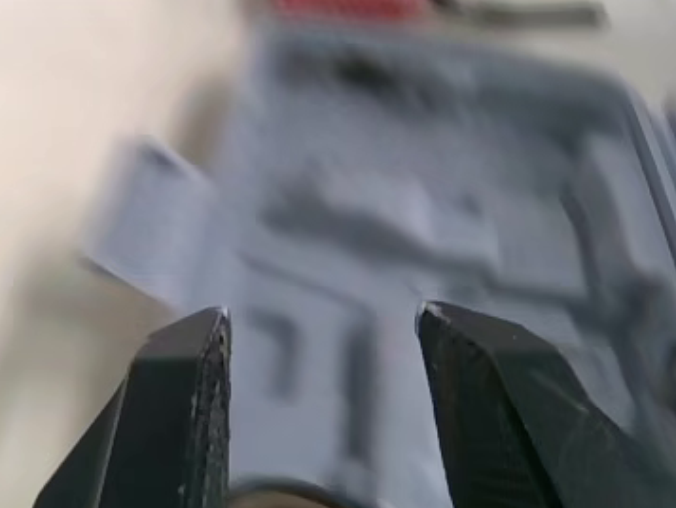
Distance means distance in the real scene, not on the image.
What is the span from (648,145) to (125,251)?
0.476 feet

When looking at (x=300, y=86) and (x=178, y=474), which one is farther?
(x=300, y=86)

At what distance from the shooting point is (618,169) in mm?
206

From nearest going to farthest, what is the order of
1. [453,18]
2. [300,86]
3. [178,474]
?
[178,474] → [300,86] → [453,18]

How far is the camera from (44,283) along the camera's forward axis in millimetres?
162

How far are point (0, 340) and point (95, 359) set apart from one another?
2.2cm

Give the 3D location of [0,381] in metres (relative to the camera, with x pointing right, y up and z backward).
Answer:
(-0.069, -0.026, -0.145)

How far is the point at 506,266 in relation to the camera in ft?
0.601

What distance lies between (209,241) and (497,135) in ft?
0.319

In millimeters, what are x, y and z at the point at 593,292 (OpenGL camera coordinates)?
(61, -9, -183)

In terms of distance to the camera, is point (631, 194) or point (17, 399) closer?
point (17, 399)

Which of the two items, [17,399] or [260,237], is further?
[260,237]

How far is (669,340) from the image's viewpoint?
170mm

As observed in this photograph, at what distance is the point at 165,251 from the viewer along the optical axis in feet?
0.524

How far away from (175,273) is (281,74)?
9.0 cm

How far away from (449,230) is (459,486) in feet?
0.338

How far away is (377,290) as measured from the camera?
169 millimetres

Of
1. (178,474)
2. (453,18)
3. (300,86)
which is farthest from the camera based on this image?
(453,18)

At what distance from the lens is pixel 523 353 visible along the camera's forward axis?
0.079 m

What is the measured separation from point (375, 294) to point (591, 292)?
2.12 inches

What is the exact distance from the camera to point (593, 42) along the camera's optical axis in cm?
28.3

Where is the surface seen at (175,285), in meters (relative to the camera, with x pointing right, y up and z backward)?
(-0.034, -0.007, -0.155)

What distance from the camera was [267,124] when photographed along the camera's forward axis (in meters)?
0.204
